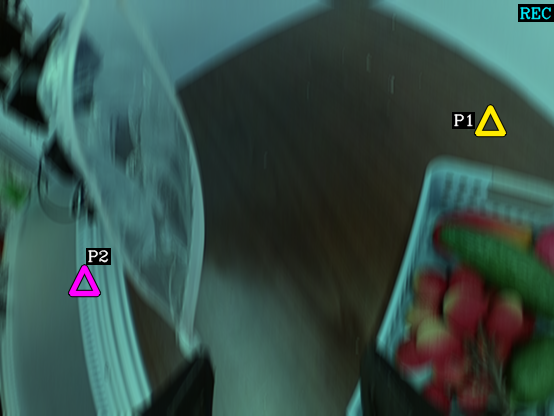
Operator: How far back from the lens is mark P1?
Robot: around 13.2 in
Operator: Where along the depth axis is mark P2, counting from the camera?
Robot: around 17.5 in
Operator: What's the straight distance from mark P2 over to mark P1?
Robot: around 28.3 in
